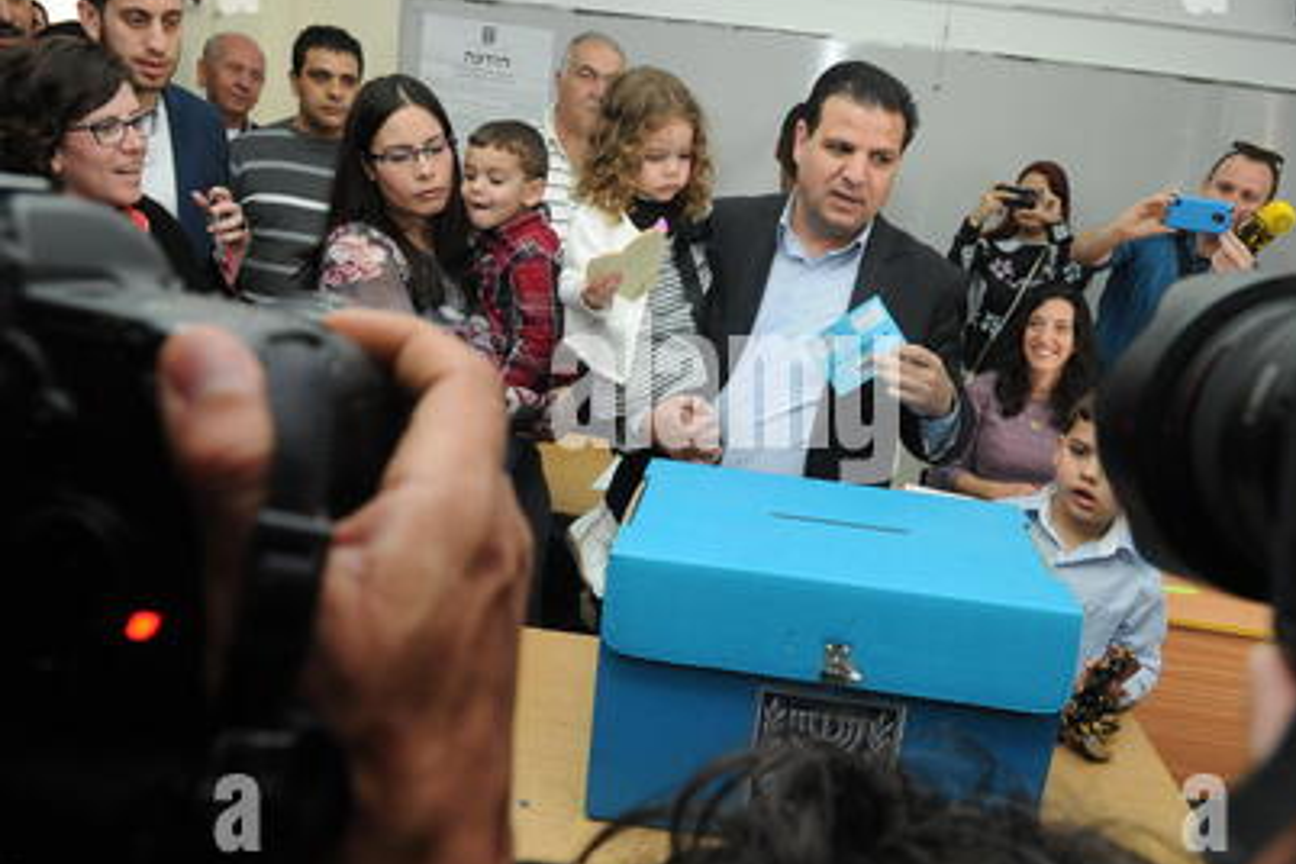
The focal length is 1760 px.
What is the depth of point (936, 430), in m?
2.42
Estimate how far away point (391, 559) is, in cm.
104.7
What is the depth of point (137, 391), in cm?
106.2
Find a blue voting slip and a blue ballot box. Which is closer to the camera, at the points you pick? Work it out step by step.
Blue voting slip: pixel (859, 343), depth ≈ 226.0 cm
Blue ballot box: pixel (826, 636), depth ≈ 166.2 cm
Comparison: 166.2 < 226.0
Answer: blue ballot box
